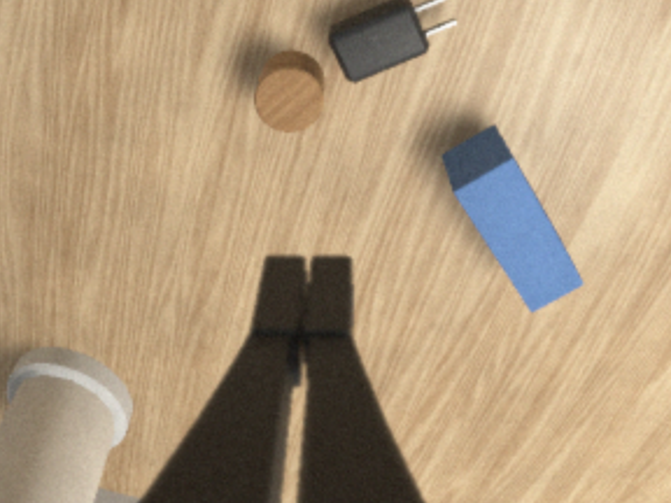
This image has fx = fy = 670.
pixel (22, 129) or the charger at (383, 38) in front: The charger at (383, 38).
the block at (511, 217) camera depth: 32.0 centimeters.
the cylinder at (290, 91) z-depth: 29.8 centimeters.
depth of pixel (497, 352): 42.5 centimeters.
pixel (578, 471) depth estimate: 50.2 centimeters.
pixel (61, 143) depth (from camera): 34.4 centimeters.
